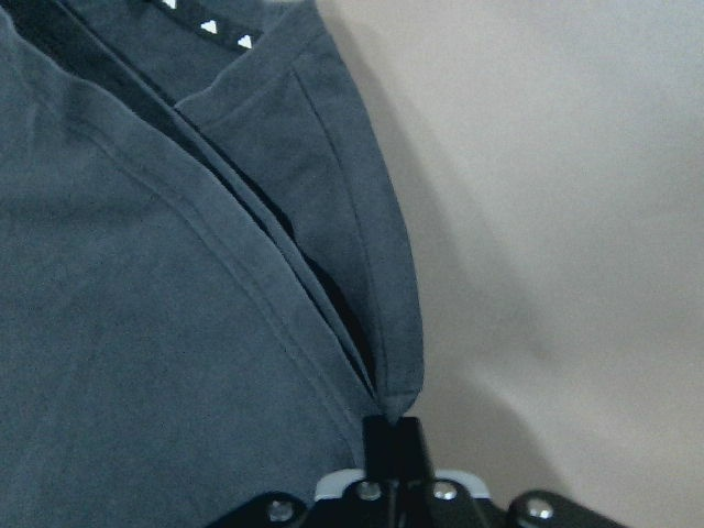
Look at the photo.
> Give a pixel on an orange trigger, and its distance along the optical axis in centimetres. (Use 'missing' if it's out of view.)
missing
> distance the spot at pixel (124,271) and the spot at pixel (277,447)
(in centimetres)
around 9.3 cm
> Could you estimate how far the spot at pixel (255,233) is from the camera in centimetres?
around 19.7 cm
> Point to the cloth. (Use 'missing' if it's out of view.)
(133,274)
